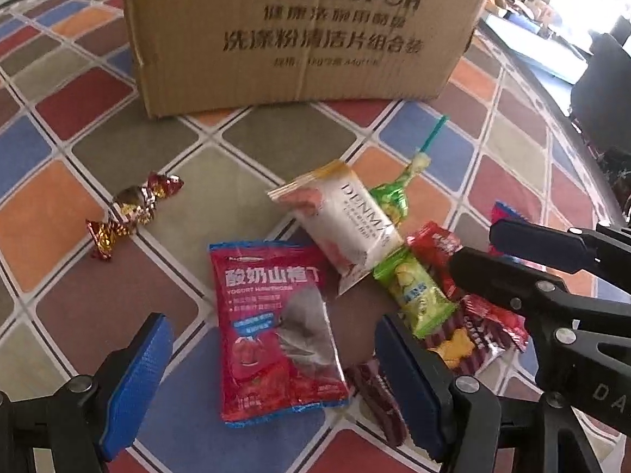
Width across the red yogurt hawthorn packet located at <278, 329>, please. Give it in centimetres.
Approx. 4.5 cm
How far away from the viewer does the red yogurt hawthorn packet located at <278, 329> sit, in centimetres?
Approx. 13.2 cm
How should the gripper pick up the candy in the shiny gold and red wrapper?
Gently, by its middle.
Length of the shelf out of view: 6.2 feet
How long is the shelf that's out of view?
The shelf is 6.2 feet long.
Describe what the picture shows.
A black gripper with blue pads reaches toward small wrapped snacks scattered on a multicolored diamond-patterned surface, with a cardboard box behind them.
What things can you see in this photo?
There are several wrapped candies and snack packets, a cardboard box, a colorful diamond-patterned surface, and parts of a black gripper.
